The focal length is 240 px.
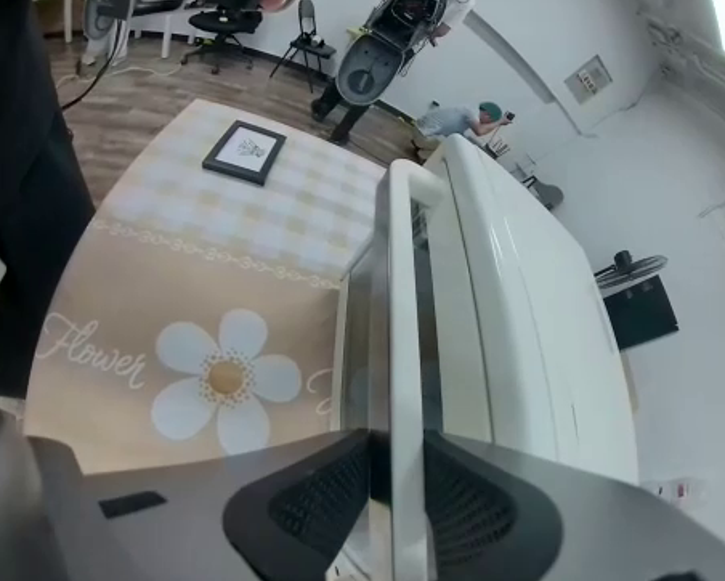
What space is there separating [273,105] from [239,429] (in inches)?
95.49

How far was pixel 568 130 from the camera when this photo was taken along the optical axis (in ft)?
7.237

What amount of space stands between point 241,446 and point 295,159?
0.491 m

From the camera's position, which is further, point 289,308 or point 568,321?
point 289,308

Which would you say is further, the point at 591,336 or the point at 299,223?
the point at 299,223

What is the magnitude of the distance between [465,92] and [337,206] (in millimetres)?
3018

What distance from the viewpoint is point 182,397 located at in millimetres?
231

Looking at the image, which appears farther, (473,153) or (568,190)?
(568,190)

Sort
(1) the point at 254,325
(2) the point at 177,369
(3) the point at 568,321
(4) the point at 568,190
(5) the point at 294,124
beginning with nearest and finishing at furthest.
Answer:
(3) the point at 568,321, (2) the point at 177,369, (1) the point at 254,325, (5) the point at 294,124, (4) the point at 568,190

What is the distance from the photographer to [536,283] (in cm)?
11.6

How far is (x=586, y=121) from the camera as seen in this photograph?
6.519ft

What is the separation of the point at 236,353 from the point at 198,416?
0.277ft

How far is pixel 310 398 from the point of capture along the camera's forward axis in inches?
11.52

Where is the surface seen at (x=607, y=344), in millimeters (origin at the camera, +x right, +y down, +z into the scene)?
(202, 41, 139)

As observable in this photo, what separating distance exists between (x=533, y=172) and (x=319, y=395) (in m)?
4.000

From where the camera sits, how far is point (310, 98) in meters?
2.078

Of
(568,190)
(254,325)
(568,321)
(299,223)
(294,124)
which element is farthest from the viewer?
(568,190)

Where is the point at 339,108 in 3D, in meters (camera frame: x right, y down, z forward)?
(-0.283, -1.830, 2.206)

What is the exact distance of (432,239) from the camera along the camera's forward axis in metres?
0.144

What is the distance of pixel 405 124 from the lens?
267.2 cm

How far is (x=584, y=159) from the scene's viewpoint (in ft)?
7.014

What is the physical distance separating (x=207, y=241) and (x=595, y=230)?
331.1 cm

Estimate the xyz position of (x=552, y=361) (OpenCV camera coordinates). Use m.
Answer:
(0.096, 0.035, 0.098)
